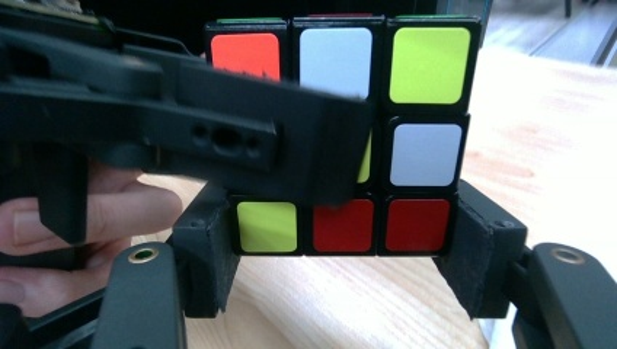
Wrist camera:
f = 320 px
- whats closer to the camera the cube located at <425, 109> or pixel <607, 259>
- The cube located at <425, 109>
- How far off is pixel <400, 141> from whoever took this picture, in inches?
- 2.9 in
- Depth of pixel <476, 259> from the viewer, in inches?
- 2.9 in
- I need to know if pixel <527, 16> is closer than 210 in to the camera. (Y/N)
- Y
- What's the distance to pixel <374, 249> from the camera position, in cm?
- 8.5 cm
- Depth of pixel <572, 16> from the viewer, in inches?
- 95.8 in
